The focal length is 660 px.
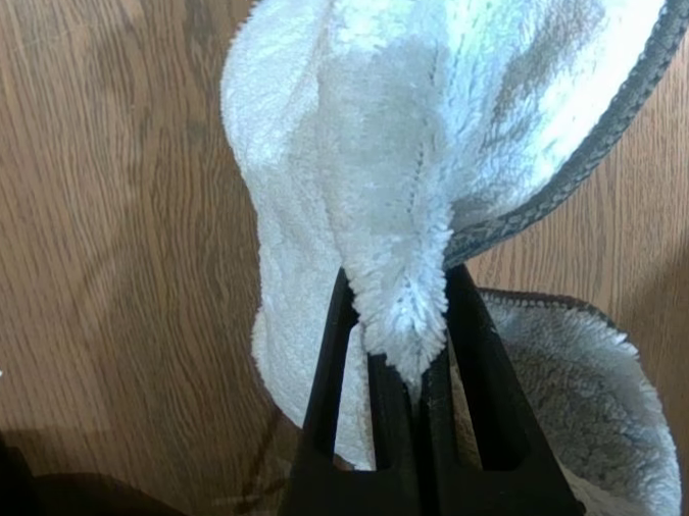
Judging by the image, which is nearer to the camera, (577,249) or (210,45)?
(210,45)

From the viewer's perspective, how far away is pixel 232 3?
1.350ft

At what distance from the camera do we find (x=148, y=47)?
0.419m

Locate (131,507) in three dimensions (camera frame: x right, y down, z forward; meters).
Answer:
(-0.184, 0.212, 0.550)

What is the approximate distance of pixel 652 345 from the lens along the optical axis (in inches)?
19.70

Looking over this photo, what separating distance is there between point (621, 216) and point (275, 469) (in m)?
0.335

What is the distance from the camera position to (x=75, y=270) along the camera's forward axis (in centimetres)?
47.3

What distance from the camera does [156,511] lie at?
1.810ft

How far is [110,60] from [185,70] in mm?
47

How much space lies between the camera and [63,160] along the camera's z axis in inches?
17.47

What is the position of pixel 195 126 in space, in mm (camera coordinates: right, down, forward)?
(-100, -87, 437)

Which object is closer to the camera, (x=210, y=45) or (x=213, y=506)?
(x=210, y=45)

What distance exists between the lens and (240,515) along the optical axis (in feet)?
1.818

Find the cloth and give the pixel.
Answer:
(447, 72)

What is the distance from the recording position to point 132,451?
52.9 cm

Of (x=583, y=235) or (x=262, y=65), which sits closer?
(x=262, y=65)

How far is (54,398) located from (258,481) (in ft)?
0.580

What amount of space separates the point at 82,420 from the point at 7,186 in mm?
193
